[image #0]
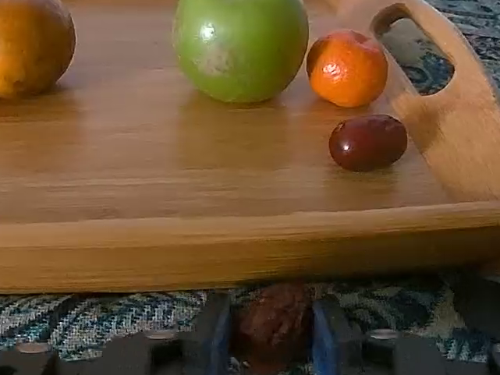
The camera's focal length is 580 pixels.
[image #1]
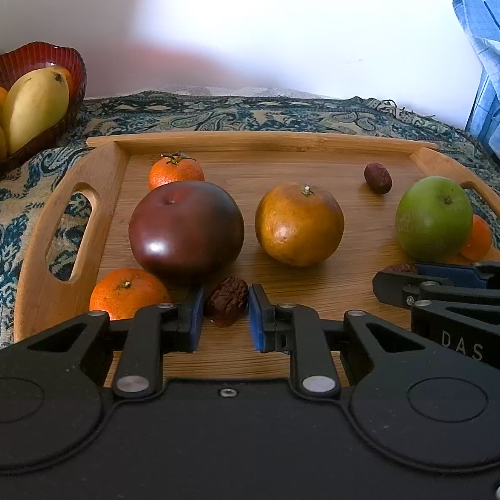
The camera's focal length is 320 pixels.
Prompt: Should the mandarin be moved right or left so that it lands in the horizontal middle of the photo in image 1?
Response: right

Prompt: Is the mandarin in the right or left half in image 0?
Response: right

